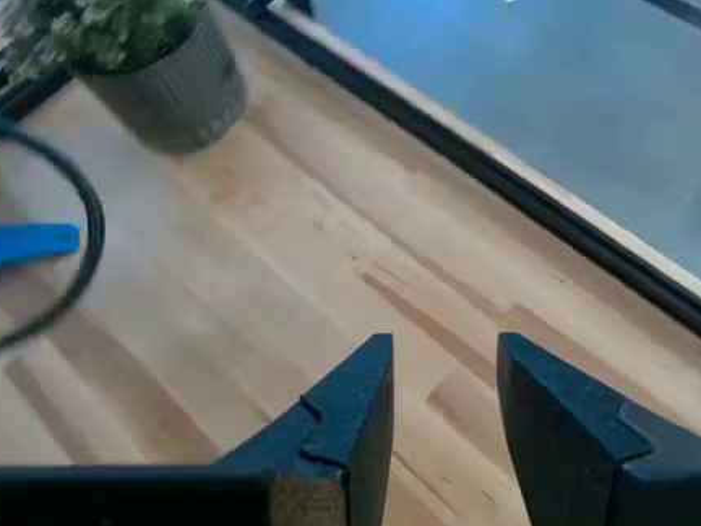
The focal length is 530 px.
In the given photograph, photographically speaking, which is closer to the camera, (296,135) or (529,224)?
(529,224)

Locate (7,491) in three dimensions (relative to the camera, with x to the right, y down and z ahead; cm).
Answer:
(-2.2, 1.5, 3.6)

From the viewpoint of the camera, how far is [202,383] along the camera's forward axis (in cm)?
45.2

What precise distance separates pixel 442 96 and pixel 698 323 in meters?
1.313

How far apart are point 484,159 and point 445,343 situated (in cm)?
17.5

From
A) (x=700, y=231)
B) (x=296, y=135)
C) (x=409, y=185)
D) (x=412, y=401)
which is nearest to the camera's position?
(x=412, y=401)

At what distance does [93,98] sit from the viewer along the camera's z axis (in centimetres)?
59.2

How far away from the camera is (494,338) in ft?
1.404

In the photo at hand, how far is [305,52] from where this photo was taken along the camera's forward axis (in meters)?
0.569

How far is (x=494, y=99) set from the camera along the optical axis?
5.114ft

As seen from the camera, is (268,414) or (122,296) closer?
(268,414)

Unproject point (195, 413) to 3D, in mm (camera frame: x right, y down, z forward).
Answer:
(-126, 123, 444)

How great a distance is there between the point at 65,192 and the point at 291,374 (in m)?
0.304

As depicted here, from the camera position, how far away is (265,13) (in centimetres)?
58.6

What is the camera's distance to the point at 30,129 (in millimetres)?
588

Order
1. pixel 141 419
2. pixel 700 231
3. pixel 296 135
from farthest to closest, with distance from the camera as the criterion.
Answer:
1. pixel 700 231
2. pixel 296 135
3. pixel 141 419

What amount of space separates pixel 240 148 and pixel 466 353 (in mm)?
301

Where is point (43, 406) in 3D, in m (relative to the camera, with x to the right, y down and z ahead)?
(-0.258, 0.121, 0.466)

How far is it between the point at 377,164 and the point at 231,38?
0.786 feet

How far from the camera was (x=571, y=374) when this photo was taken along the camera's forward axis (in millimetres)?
81

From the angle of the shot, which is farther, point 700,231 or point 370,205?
point 700,231

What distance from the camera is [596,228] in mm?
434

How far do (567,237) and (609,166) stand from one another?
3.732 feet
